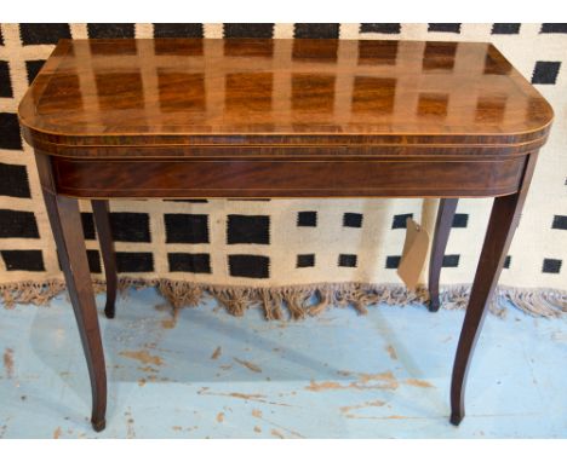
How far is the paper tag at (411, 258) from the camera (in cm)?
107.2
